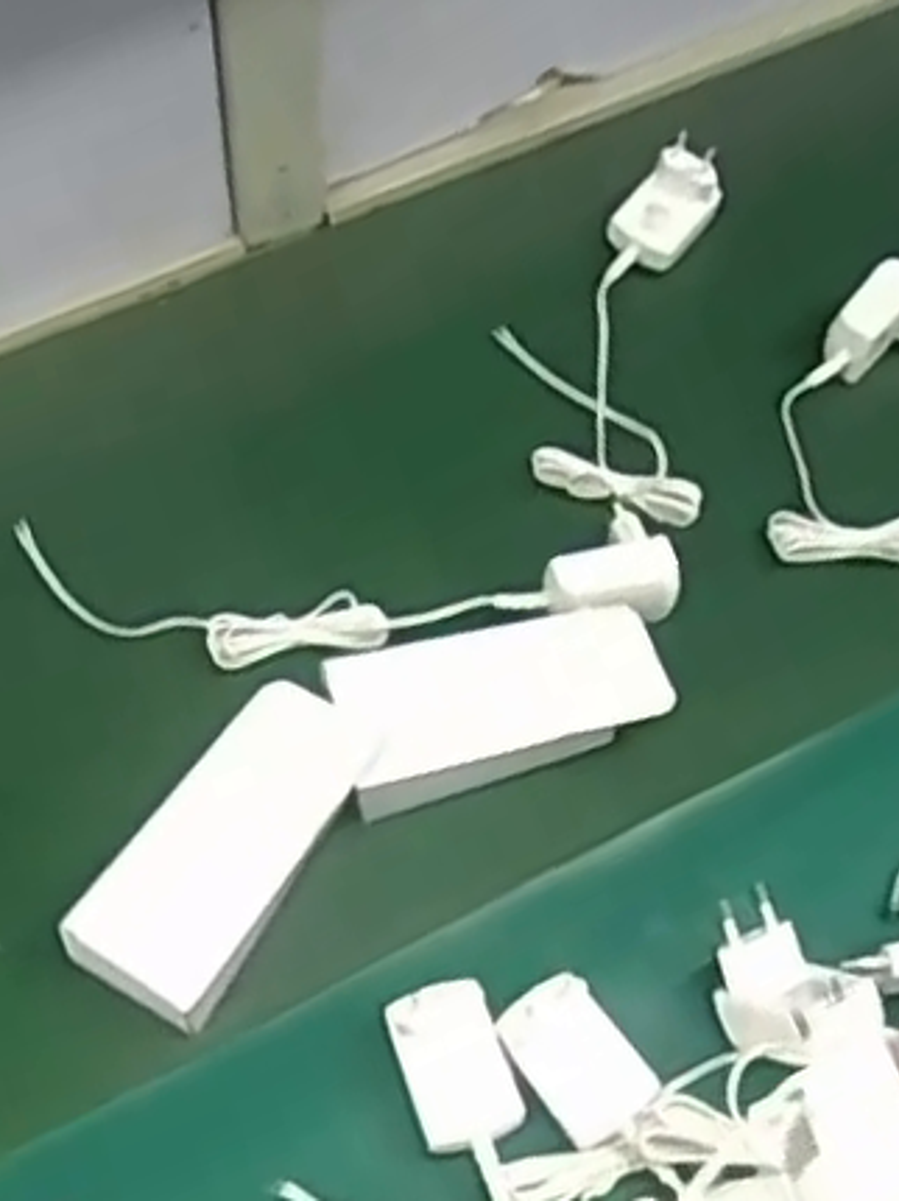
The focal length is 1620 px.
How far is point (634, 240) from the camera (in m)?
0.829
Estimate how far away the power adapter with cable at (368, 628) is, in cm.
76.6
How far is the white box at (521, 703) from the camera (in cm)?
72.0
